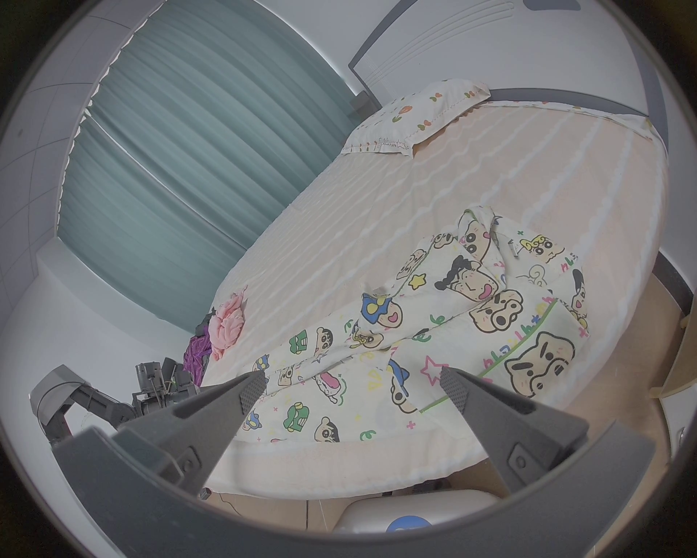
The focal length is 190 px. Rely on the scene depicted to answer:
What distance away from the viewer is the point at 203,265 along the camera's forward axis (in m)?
1.639

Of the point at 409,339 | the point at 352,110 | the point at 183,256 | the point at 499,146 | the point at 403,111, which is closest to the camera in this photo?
the point at 409,339

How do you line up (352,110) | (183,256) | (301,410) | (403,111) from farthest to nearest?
(183,256) → (352,110) → (403,111) → (301,410)

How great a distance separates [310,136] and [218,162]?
0.780 metres

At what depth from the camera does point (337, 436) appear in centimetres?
17.4

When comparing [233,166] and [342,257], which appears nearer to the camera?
[342,257]

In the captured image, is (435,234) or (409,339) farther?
(435,234)

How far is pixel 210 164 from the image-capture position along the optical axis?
116.8 cm

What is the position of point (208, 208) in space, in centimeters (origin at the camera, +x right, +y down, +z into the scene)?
(-123.9, -62.8, 136.4)

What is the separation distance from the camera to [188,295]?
1.757 meters

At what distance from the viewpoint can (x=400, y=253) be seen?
28.9 centimetres

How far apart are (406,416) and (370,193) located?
1.582 feet

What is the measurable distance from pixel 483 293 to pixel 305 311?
1.028 ft

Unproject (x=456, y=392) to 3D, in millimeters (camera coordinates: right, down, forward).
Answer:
(54, 57, 78)

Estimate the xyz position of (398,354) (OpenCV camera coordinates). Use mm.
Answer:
(46, 68, 161)

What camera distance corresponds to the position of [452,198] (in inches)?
10.73

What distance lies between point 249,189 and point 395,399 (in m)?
1.757

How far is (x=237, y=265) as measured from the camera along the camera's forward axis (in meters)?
1.400

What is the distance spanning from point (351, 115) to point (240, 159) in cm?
98.9

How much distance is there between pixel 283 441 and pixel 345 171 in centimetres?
92.5

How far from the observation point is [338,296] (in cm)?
33.2

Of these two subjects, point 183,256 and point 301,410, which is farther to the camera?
point 183,256

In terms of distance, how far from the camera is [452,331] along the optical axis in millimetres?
145
